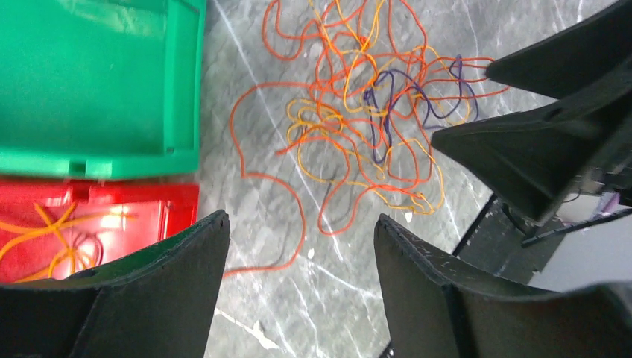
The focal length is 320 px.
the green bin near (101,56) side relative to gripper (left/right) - left
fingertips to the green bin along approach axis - 0.12m
